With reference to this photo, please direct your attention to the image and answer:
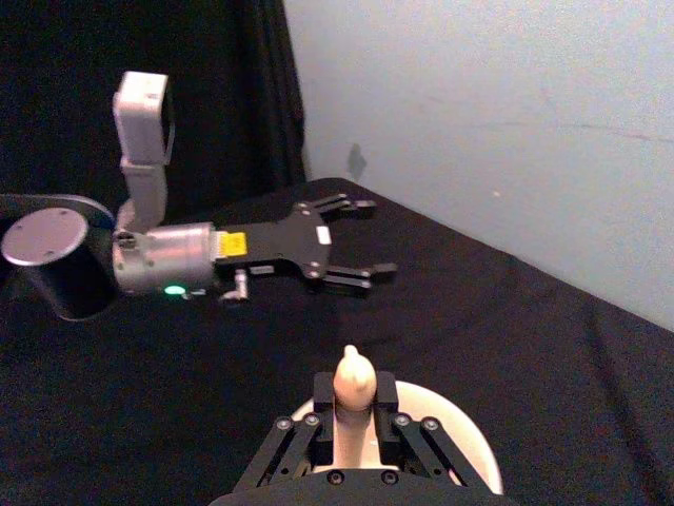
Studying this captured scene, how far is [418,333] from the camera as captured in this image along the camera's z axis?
43.1 cm

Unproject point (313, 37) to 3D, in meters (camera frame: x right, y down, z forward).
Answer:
(-0.040, -0.407, 0.777)

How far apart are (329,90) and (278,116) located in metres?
0.150

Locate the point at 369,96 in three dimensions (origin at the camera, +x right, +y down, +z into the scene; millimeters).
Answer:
(58, -263, 693)

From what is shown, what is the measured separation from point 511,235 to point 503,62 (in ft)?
0.681

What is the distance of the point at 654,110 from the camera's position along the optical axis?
356 mm

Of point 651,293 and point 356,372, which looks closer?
point 356,372

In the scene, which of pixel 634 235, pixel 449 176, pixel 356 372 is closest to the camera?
pixel 356 372

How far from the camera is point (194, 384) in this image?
40.6 centimetres

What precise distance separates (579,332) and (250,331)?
1.123 feet

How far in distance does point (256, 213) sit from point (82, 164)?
13.88 inches

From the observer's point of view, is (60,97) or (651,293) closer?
(651,293)

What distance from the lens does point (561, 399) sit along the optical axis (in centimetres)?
34.3

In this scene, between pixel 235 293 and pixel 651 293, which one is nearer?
pixel 235 293

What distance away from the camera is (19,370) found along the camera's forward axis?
44.0 centimetres

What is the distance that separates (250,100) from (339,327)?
0.626m

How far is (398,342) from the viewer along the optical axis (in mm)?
424

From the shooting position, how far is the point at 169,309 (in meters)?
0.523

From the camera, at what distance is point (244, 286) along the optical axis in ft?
1.085

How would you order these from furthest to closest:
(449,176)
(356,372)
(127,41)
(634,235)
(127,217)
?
(127,41) → (449,176) → (634,235) → (127,217) → (356,372)

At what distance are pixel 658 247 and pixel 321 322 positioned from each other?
341 mm

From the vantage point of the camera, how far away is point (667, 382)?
34.4 cm

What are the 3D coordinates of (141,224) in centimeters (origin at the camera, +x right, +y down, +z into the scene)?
(-13.7, -2.1, 29.3)
